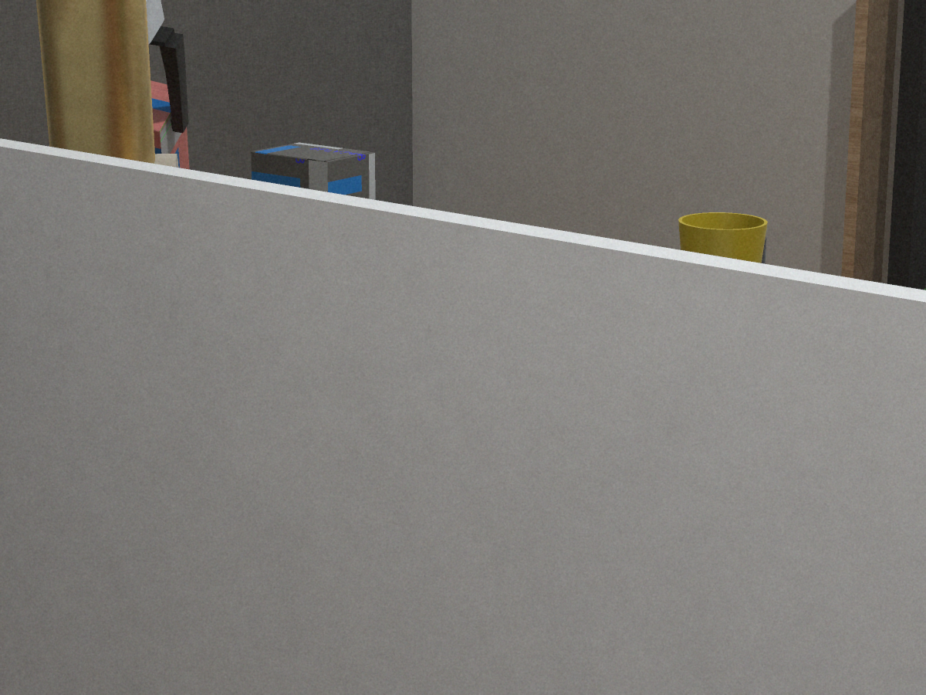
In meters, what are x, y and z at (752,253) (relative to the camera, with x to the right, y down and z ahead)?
(0.262, -0.085, 1.700)

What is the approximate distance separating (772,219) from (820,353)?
403.3 cm

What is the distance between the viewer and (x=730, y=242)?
168.7 centimetres

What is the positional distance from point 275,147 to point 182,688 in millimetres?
652

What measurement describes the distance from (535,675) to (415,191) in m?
4.789

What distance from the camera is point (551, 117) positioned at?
527.7 cm

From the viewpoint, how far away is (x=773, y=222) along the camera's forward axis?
4.804 meters

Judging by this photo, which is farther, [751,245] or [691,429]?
[751,245]

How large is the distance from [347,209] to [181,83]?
93.2cm

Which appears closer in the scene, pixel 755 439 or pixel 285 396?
pixel 755 439

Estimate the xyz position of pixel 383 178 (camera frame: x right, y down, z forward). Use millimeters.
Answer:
(-240, -506, 5638)

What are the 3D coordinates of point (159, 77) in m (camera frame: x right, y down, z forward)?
(-0.806, -0.716, 4.989)

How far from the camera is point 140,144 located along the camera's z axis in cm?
139.7

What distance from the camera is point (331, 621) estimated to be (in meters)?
1.082

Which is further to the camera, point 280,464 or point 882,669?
point 280,464

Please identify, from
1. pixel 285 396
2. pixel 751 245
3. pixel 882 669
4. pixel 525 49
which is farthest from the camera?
pixel 525 49

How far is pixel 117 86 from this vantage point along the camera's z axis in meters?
1.359

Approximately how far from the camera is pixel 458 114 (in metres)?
5.535

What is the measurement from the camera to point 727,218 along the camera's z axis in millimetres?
1758

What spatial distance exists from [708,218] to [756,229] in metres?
0.075

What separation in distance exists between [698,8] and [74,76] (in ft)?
12.039

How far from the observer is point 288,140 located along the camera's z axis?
5.346 metres

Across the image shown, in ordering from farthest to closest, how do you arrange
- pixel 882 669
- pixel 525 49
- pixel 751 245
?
pixel 525 49 → pixel 751 245 → pixel 882 669
